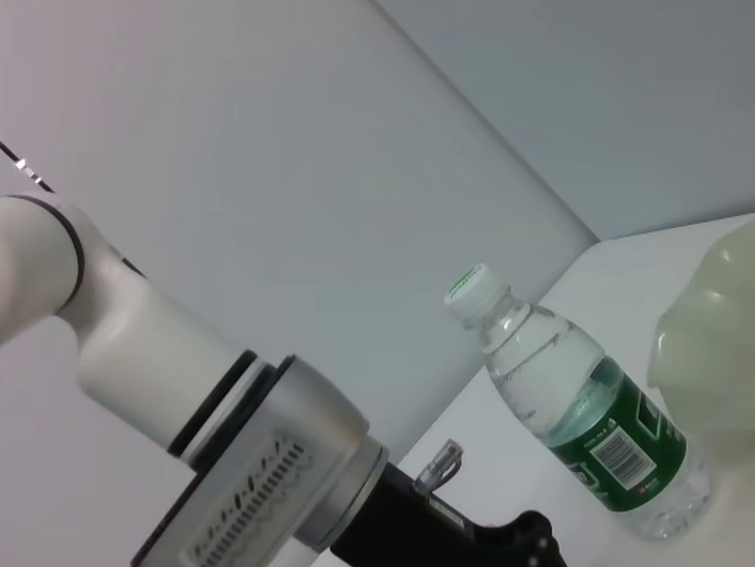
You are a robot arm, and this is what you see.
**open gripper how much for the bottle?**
2.3 inches.

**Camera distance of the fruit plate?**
20.5 inches.

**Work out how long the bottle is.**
7.1 inches.

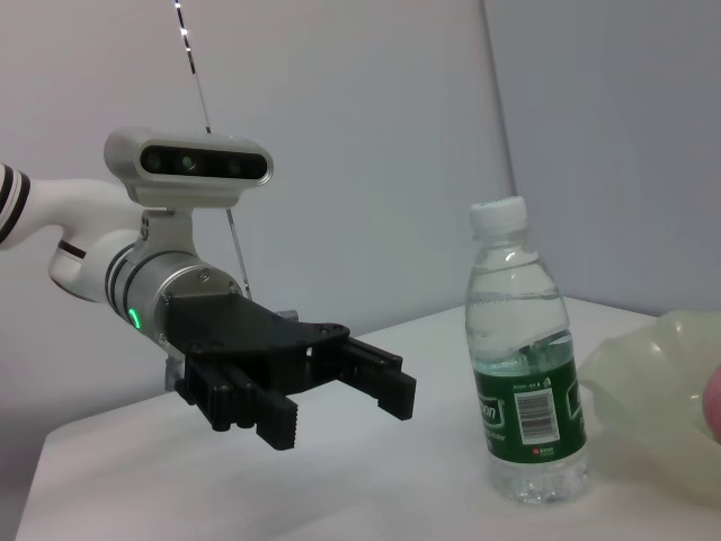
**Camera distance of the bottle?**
15.1 inches.

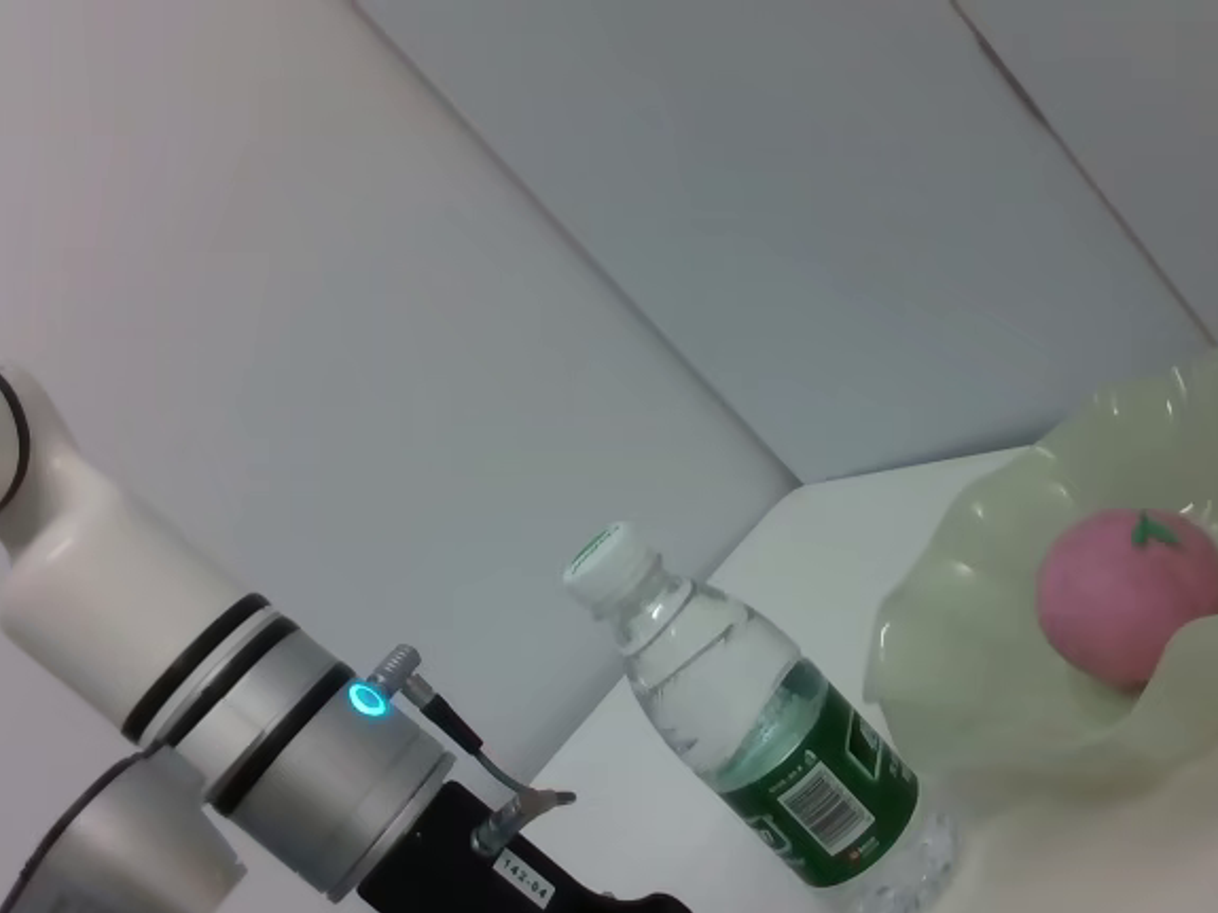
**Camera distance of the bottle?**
17.7 inches.

